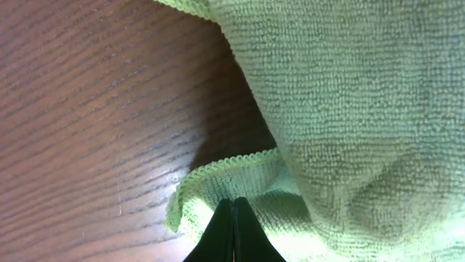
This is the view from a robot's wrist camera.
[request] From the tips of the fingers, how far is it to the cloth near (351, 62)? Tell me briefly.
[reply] The gap between the jaw tips and the cloth near (351, 62) is about 7 cm.
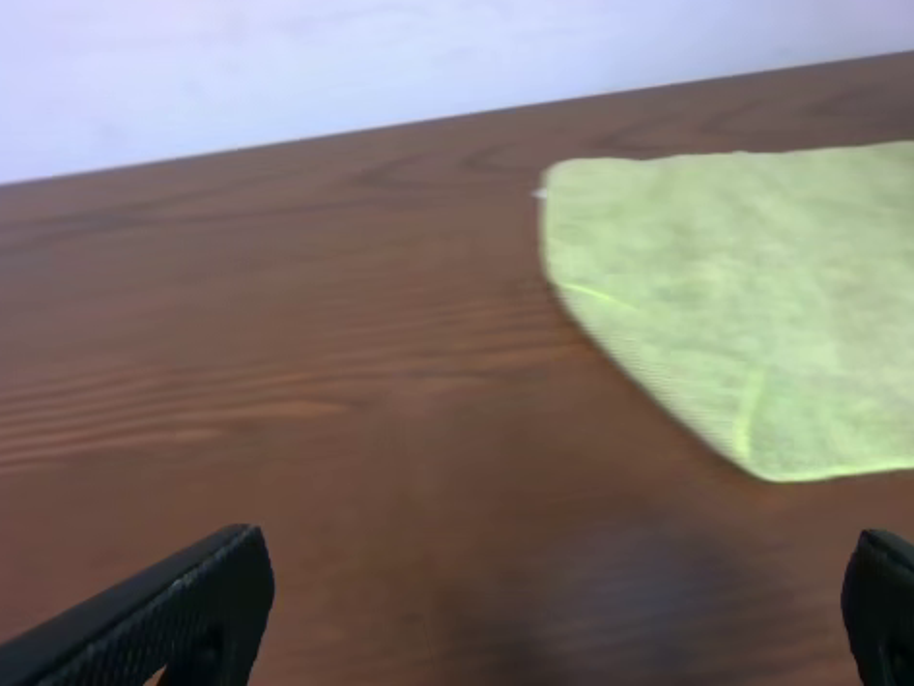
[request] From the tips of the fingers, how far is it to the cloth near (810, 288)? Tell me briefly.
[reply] The gap between the jaw tips and the cloth near (810, 288) is about 32 cm.
